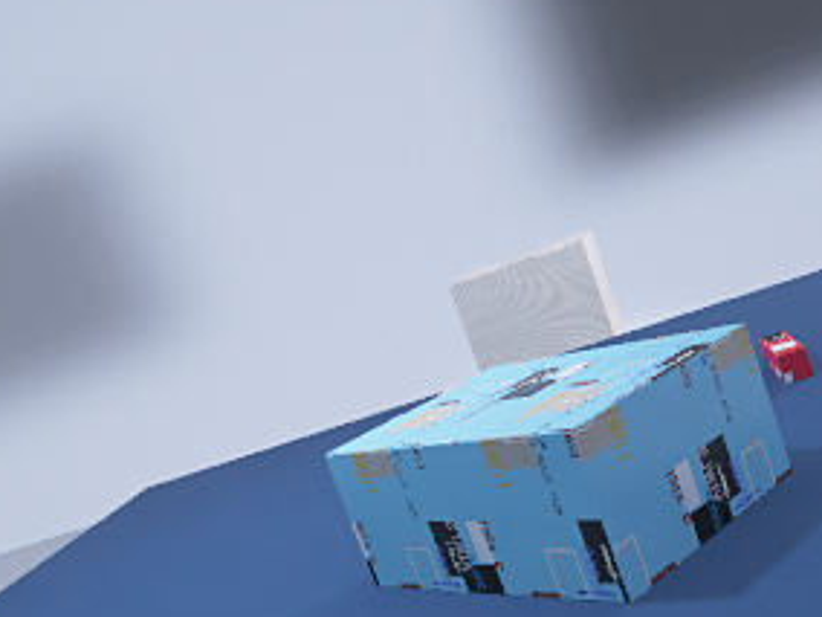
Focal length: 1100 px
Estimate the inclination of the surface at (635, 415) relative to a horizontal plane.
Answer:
89°
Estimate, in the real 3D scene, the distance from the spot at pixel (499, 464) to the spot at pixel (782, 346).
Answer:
314 mm
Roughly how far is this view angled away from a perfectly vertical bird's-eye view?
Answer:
85°
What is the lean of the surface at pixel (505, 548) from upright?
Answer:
0°
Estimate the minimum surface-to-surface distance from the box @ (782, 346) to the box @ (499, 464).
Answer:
147 mm
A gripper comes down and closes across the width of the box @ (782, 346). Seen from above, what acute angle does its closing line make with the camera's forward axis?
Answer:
82°
